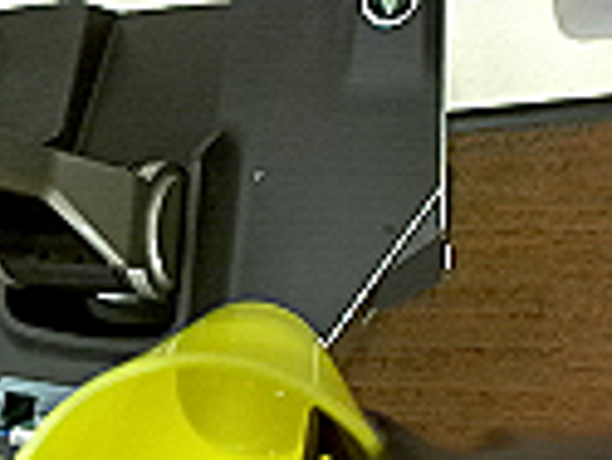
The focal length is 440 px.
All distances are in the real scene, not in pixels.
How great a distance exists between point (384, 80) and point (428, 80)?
0.04 metres

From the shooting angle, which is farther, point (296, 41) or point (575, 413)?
point (575, 413)

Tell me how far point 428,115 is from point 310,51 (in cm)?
13.7

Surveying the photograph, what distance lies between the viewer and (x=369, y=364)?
80.0 cm

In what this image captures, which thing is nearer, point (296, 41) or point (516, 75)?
point (296, 41)

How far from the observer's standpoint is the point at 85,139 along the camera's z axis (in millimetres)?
523

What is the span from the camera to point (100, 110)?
21.06 inches

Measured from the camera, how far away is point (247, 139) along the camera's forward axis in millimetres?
443

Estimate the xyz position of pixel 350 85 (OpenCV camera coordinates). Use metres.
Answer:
(0.043, -0.144, 0.444)

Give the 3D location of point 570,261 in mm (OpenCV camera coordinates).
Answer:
(488, 59, 853)

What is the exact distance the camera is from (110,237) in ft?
1.07

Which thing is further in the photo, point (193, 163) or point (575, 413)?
point (575, 413)

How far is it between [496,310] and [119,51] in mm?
703

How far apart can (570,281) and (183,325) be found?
29.63 inches

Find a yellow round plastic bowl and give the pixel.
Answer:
[227, 398]

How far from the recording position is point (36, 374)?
1.444 ft

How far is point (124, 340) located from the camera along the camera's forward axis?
0.40m

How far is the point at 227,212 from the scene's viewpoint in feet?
1.38
